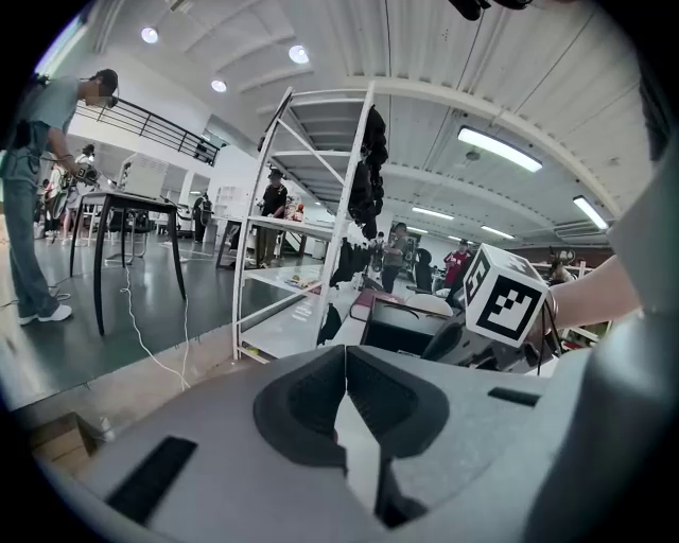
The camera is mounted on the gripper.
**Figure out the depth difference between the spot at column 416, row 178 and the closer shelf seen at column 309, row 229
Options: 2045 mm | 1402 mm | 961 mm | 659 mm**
2045 mm

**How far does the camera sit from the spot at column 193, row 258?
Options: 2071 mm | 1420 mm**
2071 mm

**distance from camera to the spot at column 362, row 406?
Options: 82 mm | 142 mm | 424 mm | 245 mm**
82 mm

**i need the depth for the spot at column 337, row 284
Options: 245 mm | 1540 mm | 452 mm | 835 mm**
835 mm

